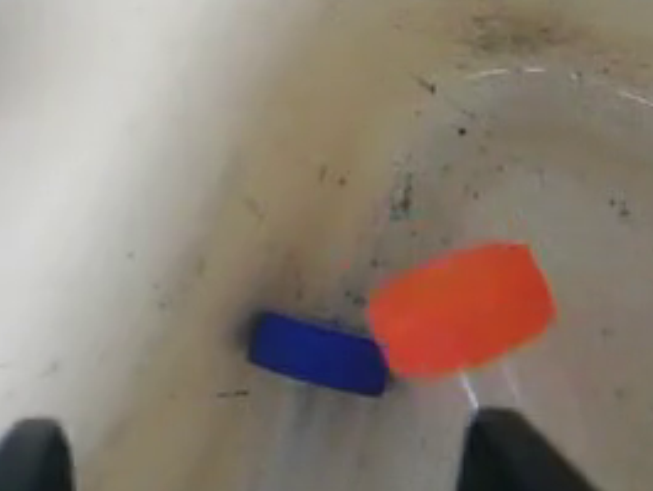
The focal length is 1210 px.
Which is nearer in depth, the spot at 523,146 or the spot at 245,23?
The spot at 245,23.

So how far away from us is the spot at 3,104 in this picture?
About 20 centimetres.

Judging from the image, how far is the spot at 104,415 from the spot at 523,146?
About 12 centimetres.

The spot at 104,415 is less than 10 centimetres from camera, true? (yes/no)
No.

